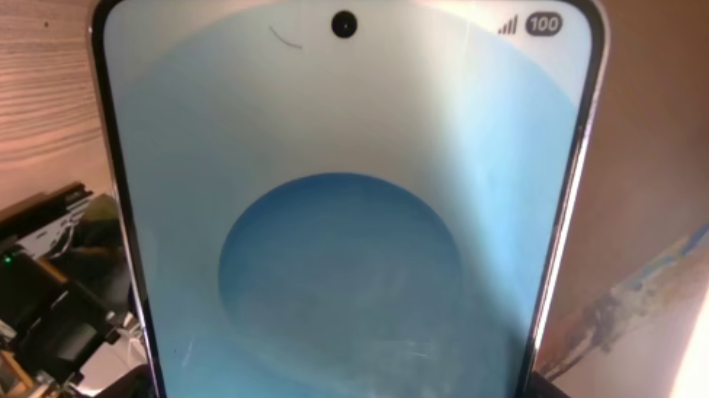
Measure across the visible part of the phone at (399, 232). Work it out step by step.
Physical span: about 7.0 cm
Endpoints: (125, 232), (564, 232)
Apparent span = 564 - 125 = 439 px
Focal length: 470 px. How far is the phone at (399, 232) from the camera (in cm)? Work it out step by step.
Depth = focal length * physical span / apparent span = 470 * 7.0 / 439 = 7.5 cm
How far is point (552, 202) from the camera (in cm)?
7.2
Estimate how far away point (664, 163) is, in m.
0.761
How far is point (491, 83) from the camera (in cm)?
6.6
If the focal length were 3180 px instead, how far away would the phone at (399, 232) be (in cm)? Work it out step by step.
Depth = focal length * physical span / apparent span = 3180 * 7.0 / 439 = 50.7 cm
